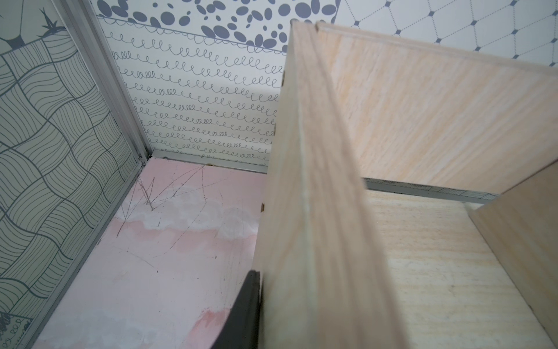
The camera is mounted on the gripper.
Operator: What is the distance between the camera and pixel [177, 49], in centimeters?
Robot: 34.5 cm
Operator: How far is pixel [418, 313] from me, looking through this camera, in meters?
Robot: 0.135 m
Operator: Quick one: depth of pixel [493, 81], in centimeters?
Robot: 11.0 cm
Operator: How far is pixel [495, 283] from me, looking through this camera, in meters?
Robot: 0.154 m
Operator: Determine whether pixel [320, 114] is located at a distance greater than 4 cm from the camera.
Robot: yes
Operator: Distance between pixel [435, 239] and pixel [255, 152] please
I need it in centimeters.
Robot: 38.9 cm
